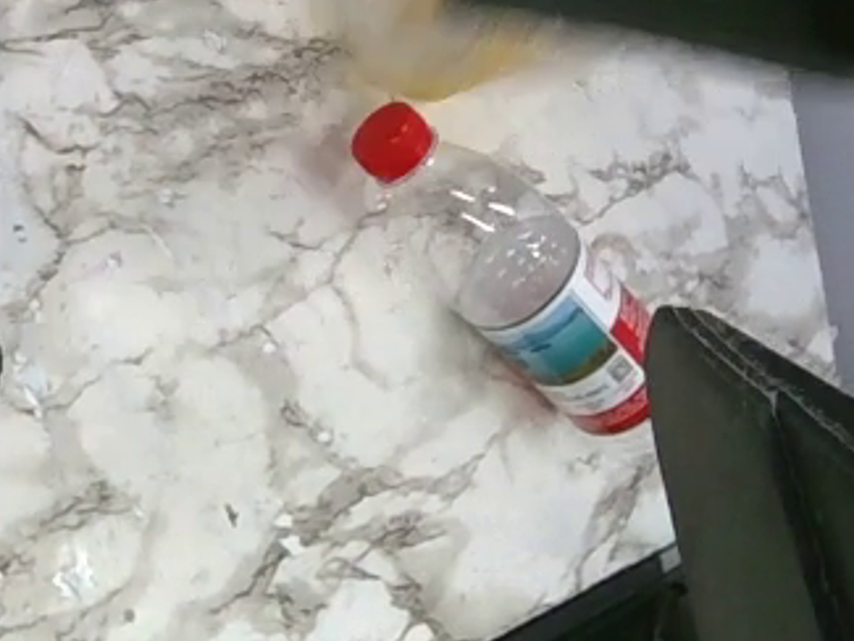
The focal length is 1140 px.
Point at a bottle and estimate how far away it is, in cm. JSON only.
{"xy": [537, 292], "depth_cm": 49.1}
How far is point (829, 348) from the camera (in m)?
0.785
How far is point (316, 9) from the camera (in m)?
0.496
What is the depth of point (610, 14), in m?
0.210
